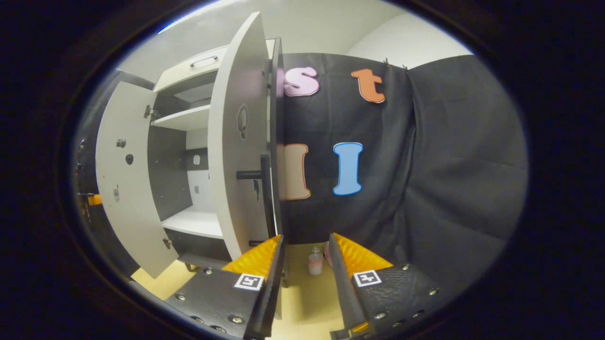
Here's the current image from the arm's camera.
### Point to the small bottle. (Use "missing" if it's out of view.)
315,262

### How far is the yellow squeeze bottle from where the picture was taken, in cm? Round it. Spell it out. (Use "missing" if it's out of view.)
missing

